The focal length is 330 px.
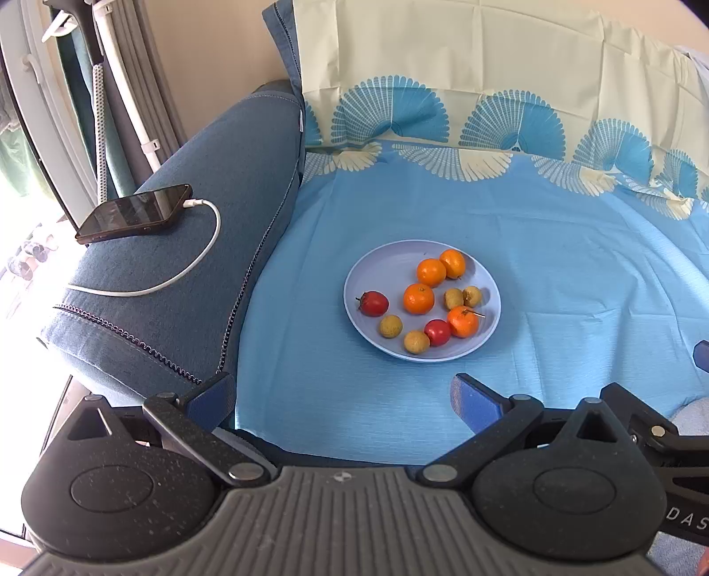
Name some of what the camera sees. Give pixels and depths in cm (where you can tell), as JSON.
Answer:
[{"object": "pale blue plate", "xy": [381, 262], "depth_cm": 43.6}, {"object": "white charging cable", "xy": [181, 275]}, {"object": "phone", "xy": [133, 212], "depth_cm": 30.6}]

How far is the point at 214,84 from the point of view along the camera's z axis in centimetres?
75.4

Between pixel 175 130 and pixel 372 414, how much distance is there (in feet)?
3.241

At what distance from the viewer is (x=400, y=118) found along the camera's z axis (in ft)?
1.984

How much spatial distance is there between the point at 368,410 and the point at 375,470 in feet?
0.880

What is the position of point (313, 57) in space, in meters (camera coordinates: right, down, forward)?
(-0.068, -0.492, 0.547)

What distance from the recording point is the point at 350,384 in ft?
1.102

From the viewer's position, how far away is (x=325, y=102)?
0.591 meters

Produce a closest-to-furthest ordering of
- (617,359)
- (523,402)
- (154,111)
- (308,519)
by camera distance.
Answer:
(308,519) → (523,402) → (617,359) → (154,111)

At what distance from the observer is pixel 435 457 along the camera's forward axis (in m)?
0.281

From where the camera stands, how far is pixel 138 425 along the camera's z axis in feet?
0.267

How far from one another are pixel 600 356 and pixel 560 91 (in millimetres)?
577

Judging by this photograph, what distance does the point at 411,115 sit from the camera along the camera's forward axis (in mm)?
598

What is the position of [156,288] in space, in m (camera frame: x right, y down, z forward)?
(-0.167, -0.007, 0.256)

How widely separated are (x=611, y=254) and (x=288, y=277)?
1.733ft

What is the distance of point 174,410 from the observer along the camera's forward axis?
0.270ft

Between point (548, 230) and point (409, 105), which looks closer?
point (548, 230)

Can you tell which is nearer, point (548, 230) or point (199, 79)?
point (548, 230)
